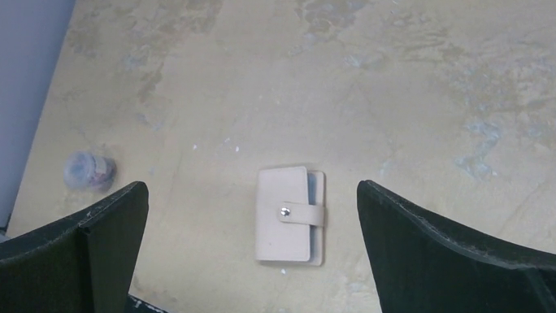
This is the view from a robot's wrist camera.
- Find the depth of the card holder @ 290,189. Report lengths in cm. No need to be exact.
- Seen from the camera, the card holder @ 290,189 lies at a depth of 41cm.
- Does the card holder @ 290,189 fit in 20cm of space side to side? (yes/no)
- Yes
